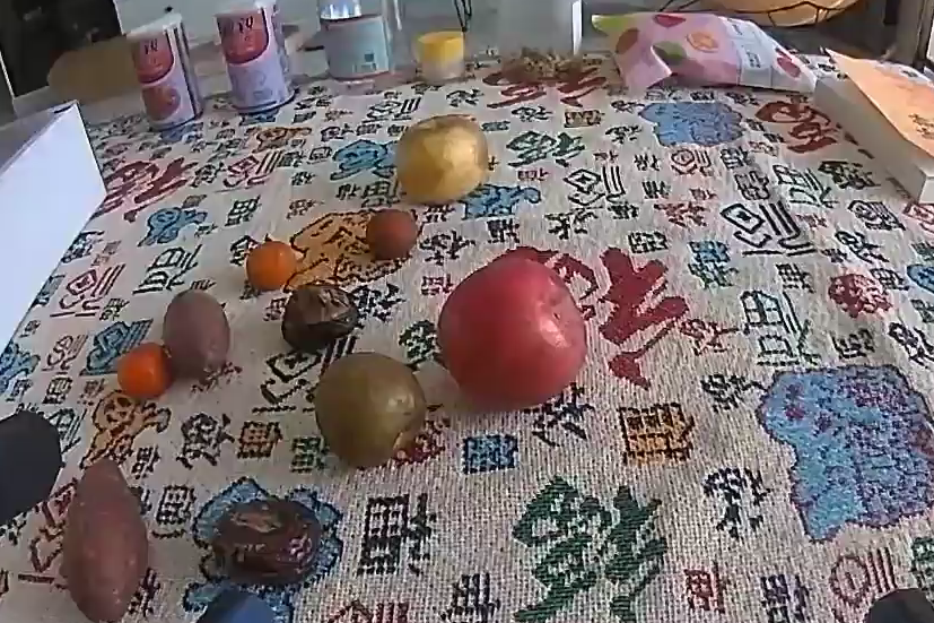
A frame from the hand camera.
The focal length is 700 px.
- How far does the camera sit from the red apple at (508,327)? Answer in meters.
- 0.289 m or so.
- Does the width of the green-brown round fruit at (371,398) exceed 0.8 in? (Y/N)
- Y
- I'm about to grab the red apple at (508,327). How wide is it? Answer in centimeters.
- The red apple at (508,327): about 6.3 cm.
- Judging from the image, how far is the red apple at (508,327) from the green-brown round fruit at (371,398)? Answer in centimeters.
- Approximately 6.5 cm.
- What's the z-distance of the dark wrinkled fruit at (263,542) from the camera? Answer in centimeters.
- That's 24.7 cm.
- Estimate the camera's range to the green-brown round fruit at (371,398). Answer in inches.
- 11.0 in, roughly.
